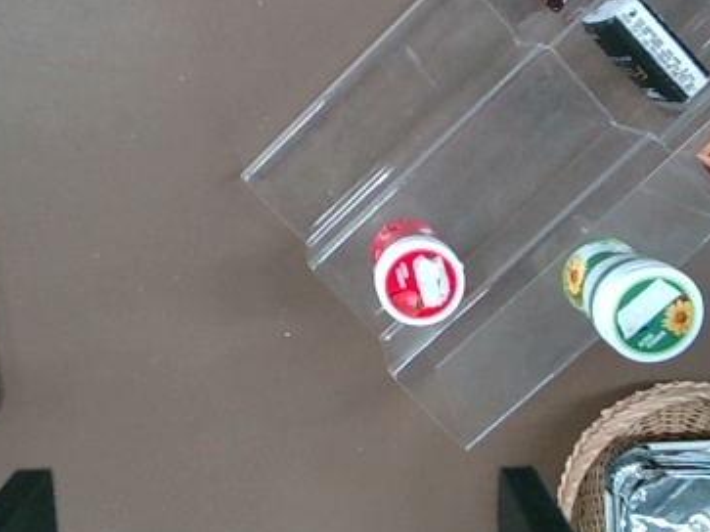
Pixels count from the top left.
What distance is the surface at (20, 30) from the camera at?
58.3 centimeters.
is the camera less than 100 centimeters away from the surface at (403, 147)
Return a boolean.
True
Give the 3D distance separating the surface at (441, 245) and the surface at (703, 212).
26.3 centimeters.
